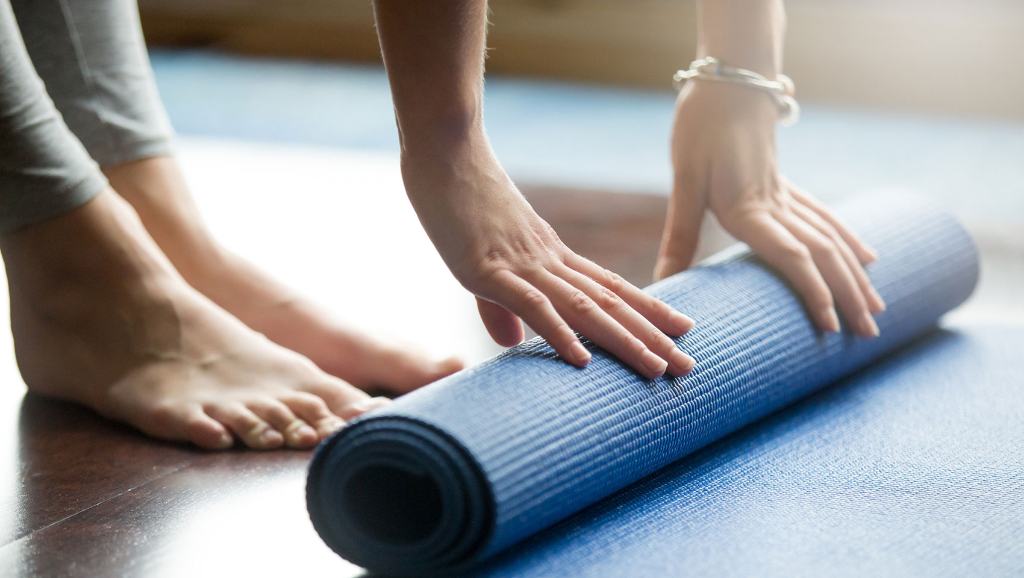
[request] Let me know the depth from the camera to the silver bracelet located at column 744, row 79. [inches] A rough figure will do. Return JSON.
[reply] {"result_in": 33}
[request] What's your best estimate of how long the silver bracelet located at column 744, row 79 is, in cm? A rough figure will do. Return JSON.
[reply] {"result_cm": 7}
